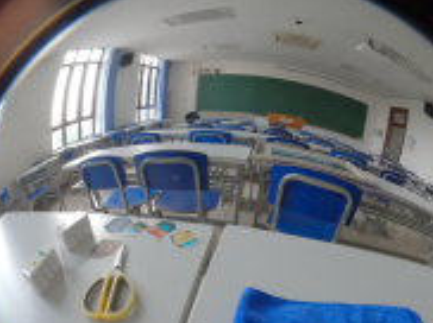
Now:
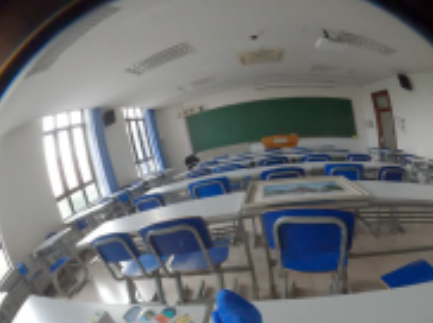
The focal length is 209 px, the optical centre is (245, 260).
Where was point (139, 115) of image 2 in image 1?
[155, 63]
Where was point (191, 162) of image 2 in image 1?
[192, 118]
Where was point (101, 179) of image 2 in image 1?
[99, 116]
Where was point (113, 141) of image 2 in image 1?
[122, 83]
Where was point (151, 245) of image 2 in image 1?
[142, 175]
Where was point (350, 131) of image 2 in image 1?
[357, 133]
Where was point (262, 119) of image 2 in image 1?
[274, 96]
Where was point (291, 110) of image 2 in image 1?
[305, 96]
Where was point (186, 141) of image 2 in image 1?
[192, 98]
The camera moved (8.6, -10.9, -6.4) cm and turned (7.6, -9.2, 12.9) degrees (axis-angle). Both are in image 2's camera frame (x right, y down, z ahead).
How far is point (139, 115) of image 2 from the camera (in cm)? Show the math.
Same point in image 1: (155, 63)
Lens distortion: too large to triangulate
Estimated depth ~ 471.1 cm
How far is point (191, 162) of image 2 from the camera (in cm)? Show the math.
Same point in image 1: (192, 118)
Lens distortion: too large to triangulate
Estimated depth ~ 579.3 cm
